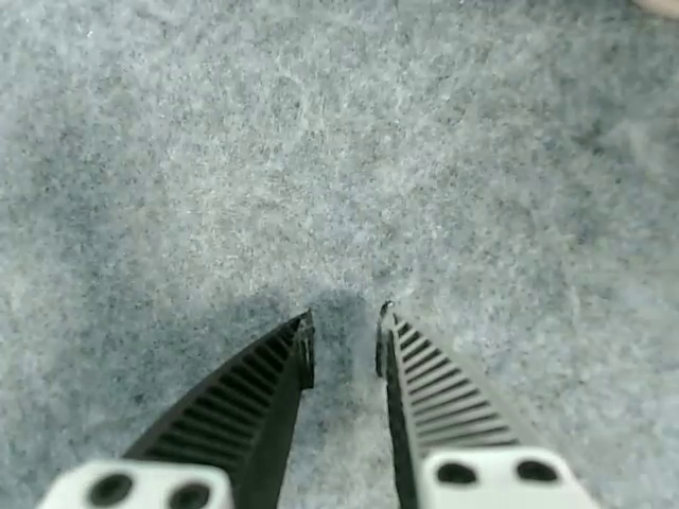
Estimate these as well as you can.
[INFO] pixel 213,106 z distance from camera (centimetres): 14.3
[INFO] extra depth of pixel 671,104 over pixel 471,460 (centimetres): 4.3
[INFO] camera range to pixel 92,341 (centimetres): 15.4
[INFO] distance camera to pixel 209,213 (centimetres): 14.4
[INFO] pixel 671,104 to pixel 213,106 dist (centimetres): 12.1
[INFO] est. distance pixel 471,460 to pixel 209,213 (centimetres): 10.2
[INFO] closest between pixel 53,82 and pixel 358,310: pixel 358,310
